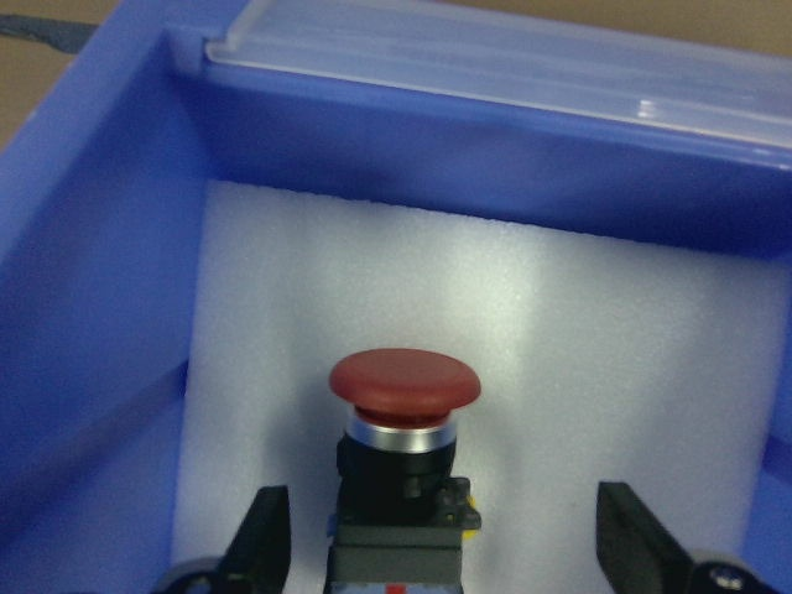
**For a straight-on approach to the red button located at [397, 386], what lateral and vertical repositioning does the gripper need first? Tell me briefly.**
1.2 centimetres left and 3.9 centimetres up.

